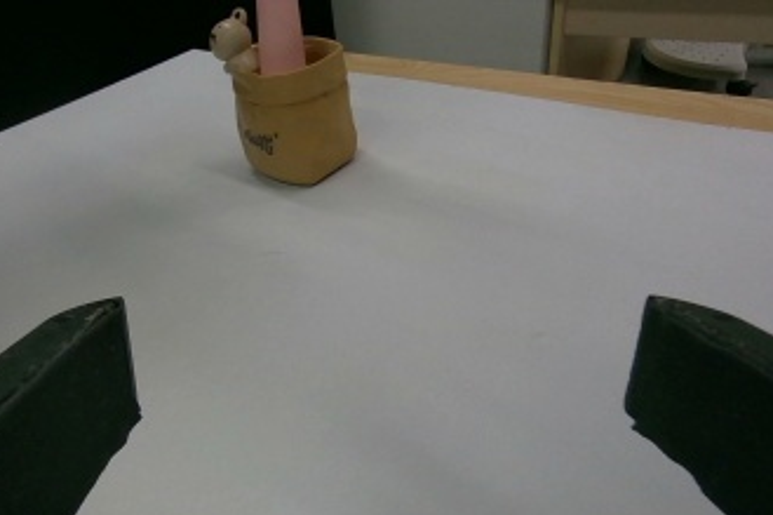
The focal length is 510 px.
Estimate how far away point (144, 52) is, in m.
1.00
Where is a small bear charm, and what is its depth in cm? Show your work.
Location: (231, 41)
Endpoints: (213, 48), (249, 39)
Apparent size = √((249 − 213)² + (48 − 39)²) = 37 px
Real size ≈ 2.4 cm
Depth = focal length × real size ÷ apparent size = 510 × 2.4 ÷ 37 = 33.1 cm
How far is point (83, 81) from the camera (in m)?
0.93
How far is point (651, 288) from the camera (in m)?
0.23
